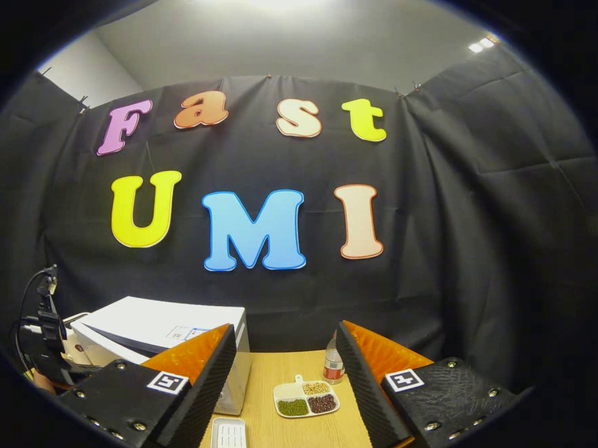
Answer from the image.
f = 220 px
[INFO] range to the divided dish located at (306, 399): 14.2 inches.
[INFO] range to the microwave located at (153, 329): 13.5 inches.
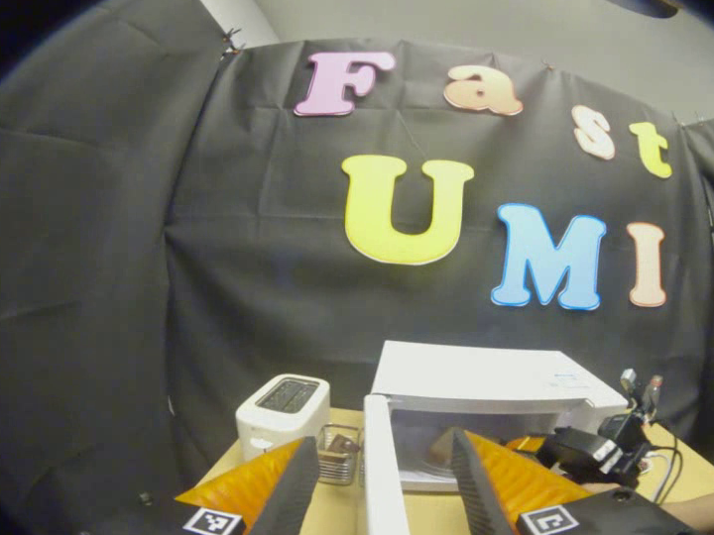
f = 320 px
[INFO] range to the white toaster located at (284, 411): 18.5 inches.
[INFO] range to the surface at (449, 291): 30.9 inches.
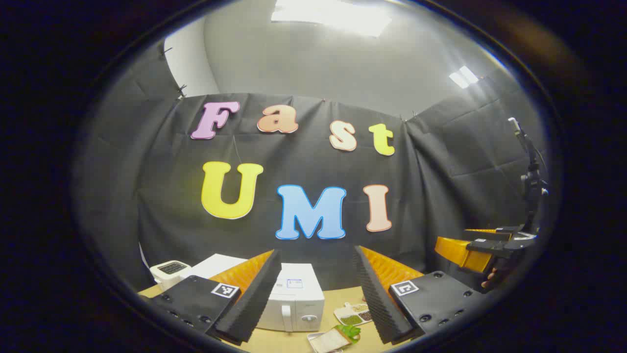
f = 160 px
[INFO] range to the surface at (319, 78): 70.3 inches.
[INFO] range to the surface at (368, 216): 33.1 inches.
